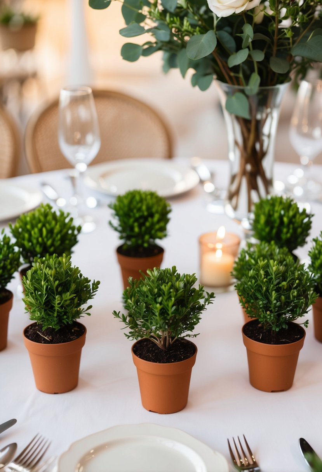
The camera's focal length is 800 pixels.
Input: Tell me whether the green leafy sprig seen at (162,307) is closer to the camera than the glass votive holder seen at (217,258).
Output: yes
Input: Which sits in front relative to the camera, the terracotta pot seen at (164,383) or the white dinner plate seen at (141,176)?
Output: the terracotta pot
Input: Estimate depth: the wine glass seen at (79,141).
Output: 151.5cm
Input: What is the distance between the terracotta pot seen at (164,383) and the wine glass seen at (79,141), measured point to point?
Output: 63.8cm
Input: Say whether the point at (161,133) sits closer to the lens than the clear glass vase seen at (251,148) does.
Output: no
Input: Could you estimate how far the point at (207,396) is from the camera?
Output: 106.8cm
